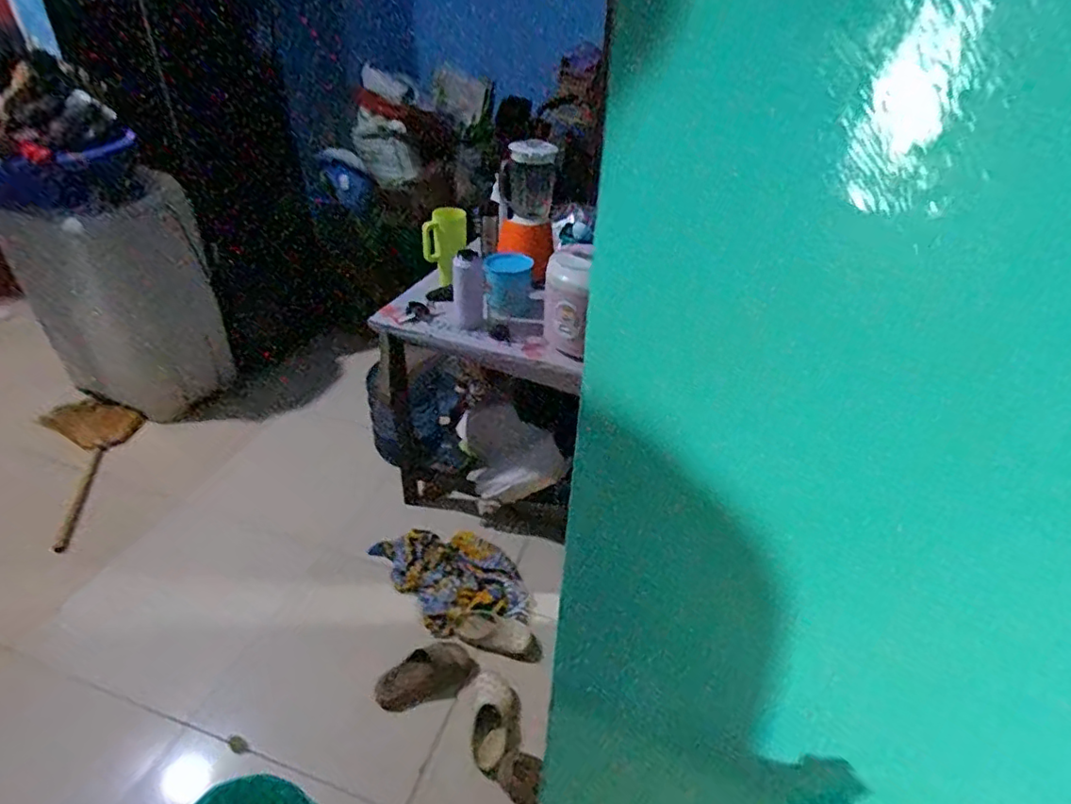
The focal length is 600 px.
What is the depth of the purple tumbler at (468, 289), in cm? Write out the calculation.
Endpoints: (468, 248), (469, 331)
Physical size: about 24.2 cm
Size in pixels = sqrt((469 - 468)^2 + (331 - 248)^2) = 83 px
Distance from the camera = focal length * physical size / size in pixels = 600 * 24.2 / 83 = 174.9 cm
